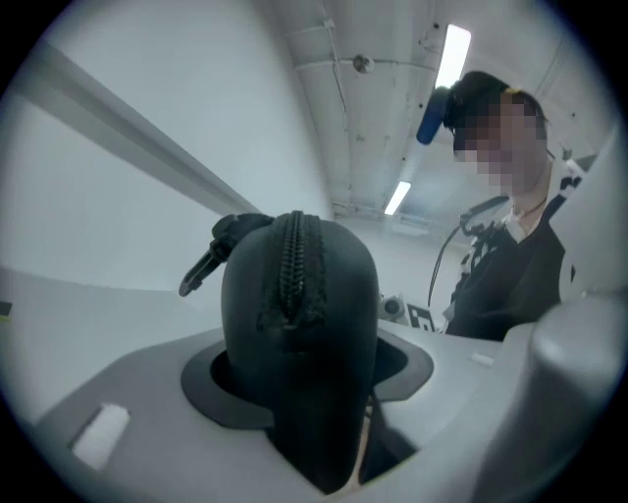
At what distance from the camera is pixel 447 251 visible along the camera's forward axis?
10.448 feet

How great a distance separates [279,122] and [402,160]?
2.064 meters

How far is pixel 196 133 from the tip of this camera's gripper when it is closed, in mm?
944

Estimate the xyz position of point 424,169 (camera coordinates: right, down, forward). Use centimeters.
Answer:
(196.3, -137.3, 203.2)

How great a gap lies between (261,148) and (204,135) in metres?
0.499

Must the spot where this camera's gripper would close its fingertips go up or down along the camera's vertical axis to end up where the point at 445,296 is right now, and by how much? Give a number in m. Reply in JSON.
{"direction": "down", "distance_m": 1.173}

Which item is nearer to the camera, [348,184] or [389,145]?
[389,145]

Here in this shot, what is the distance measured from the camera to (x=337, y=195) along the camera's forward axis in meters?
3.450

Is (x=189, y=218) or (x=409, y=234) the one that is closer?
(x=189, y=218)

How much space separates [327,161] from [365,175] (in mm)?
803

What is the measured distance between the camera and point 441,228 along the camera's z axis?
3303mm

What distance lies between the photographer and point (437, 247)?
11.127ft

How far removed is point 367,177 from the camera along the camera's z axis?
267.4 cm

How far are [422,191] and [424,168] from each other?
681 mm

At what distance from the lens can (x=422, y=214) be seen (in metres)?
3.307

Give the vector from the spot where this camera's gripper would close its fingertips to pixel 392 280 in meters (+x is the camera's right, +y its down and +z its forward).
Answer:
(2.061, 0.782, 3.385)

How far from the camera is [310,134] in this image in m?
1.680

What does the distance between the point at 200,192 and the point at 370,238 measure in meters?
3.983

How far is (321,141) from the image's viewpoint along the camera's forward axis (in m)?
2.042

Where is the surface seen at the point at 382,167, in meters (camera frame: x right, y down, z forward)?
(1.266, -1.450, 2.321)

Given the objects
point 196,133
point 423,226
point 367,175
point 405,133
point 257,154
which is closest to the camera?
point 196,133

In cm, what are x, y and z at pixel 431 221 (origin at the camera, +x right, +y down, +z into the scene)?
(330.2, -73.6, 340.7)

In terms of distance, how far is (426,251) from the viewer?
11.316 feet

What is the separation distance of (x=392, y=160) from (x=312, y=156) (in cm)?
137.8

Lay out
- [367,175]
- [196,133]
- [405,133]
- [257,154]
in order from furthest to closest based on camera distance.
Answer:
[367,175] → [405,133] → [257,154] → [196,133]

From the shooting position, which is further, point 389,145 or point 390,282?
point 390,282

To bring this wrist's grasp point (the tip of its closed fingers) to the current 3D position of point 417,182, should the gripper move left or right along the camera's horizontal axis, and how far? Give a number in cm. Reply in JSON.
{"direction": "right", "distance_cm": 204.5}
